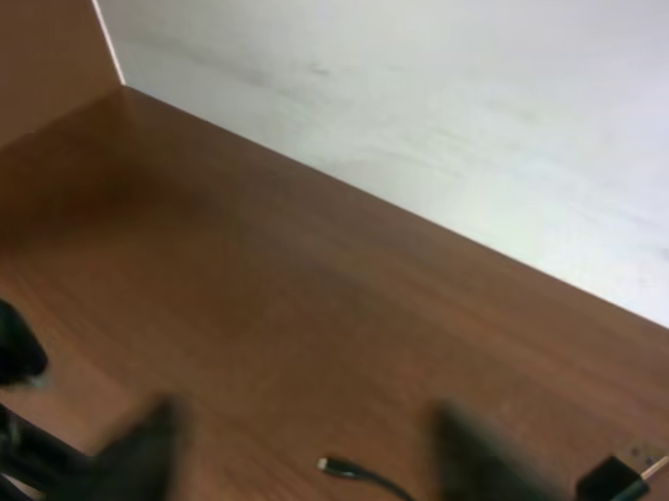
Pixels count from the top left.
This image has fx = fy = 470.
Give an estimate of the distance between the point at <535, 354> and the point at <518, 54>. I need it in centimetres. Leave out the unit. 32.0
How far off is the point at <548, 325> from whoever took this picture? I need it in centimetres. Leave out the unit. 56.2
is the point at <262, 380> closer than 70 cm to the camera
Yes or no? Yes
